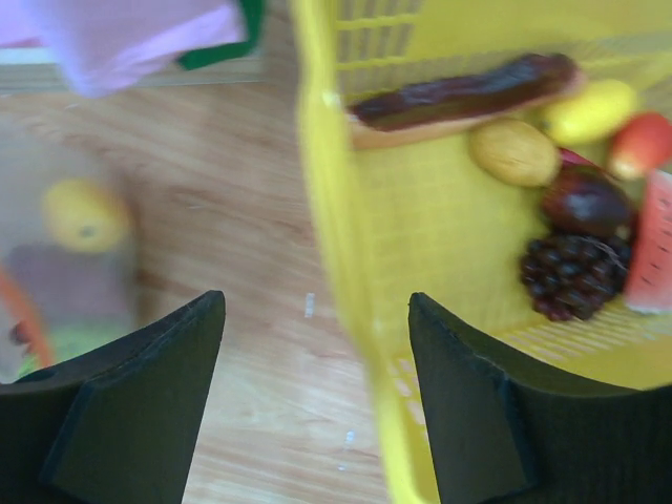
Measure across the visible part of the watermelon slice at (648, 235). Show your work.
Actual size ≈ 14.4 cm
Edge pixels: (648, 176), (648, 311)
Size in pixels = 311 - 176 = 135 px
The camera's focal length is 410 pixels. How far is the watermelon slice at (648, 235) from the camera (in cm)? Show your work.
Distance from the camera = focal length × actual size / size in pixels = 410 × 14.4 / 135 = 43.7 cm
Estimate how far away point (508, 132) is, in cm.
41.0
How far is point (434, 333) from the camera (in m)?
0.115
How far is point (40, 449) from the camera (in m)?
0.058
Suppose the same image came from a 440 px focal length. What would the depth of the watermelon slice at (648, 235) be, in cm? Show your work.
Distance from the camera = focal length × actual size / size in pixels = 440 × 14.4 / 135 = 46.9 cm
